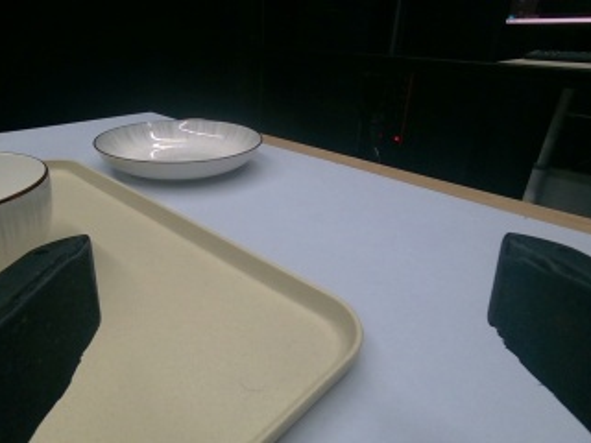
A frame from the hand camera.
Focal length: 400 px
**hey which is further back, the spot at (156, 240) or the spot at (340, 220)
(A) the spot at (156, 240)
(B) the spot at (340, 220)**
(B) the spot at (340, 220)

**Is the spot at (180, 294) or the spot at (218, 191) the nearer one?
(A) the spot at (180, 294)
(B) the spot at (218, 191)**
(A) the spot at (180, 294)

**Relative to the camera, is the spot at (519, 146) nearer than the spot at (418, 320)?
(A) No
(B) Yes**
(A) No

